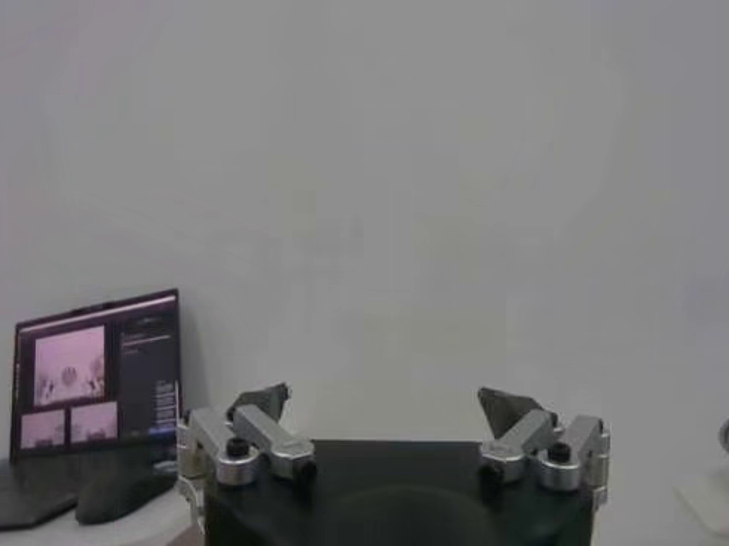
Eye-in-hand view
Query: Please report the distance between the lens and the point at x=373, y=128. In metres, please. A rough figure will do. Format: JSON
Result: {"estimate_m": 0.76}
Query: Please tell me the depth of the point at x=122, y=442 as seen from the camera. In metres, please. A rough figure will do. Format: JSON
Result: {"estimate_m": 0.79}
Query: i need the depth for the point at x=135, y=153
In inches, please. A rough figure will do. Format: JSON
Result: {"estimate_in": 35}
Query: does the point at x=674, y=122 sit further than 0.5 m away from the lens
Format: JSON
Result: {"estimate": true}
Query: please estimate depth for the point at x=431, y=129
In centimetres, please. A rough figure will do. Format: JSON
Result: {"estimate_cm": 74}
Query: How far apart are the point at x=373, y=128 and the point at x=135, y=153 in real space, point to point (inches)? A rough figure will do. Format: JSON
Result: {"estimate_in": 18}
